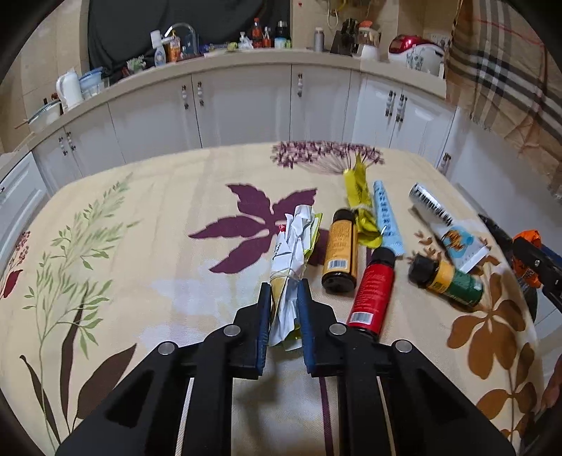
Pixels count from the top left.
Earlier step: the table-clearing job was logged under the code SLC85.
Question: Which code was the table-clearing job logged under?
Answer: The table-clearing job was logged under the code SLC85.

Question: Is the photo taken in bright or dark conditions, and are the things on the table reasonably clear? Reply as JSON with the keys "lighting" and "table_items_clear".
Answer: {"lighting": "bright", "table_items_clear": true}

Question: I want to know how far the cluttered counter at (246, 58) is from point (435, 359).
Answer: 1008 mm

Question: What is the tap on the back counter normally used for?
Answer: It is normally used to run water for washing and rinsing things.

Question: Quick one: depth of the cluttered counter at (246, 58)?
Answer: 648 mm

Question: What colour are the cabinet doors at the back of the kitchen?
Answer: White

